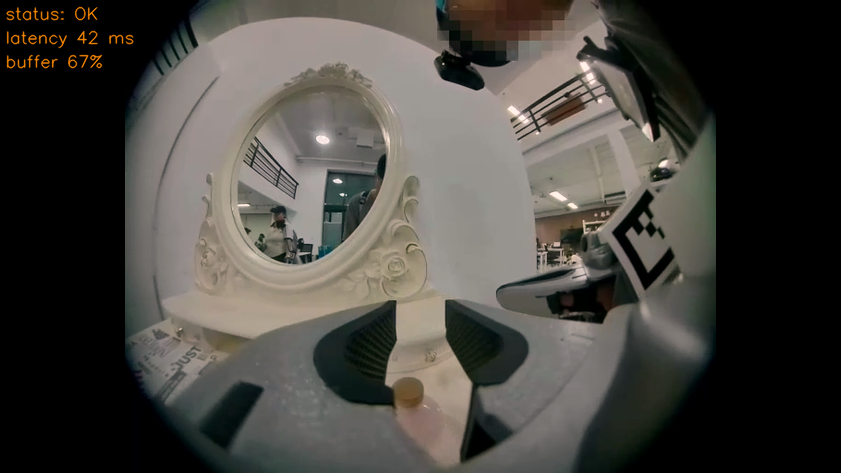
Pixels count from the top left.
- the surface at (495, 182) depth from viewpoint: 0.54 m.
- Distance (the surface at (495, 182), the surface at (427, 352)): 0.64 m.
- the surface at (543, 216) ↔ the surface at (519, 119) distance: 4.46 m.
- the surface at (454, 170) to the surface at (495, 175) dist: 0.23 m.
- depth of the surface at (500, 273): 0.51 m.
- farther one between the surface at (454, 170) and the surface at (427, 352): The surface at (454, 170).
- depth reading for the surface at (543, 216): 4.99 m.
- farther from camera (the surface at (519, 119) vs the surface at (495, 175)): The surface at (519, 119).
